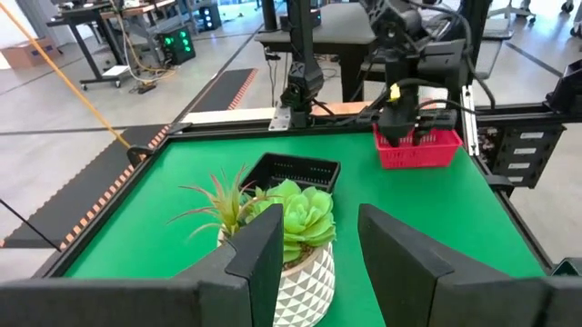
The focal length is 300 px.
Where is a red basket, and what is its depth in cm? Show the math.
Position in the image: (423, 150)
Opposite edges: (376, 145), (456, 151)
Apparent size = √((456 − 376)² + (151 − 145)²) = 80 px
True size ≈ 14.8 cm
Distance = focal length × true size / apparent size = 300 × 14.8 / 80 = 55.5 cm
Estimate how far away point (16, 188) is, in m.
2.279
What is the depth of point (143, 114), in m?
3.146
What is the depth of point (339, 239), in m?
0.473
